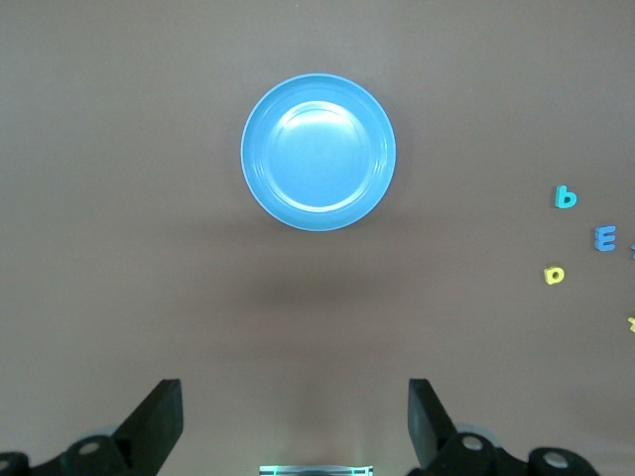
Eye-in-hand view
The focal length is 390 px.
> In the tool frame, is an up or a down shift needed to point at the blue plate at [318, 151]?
It's up.
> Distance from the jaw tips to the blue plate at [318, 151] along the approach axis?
About 35.6 centimetres, forward only.
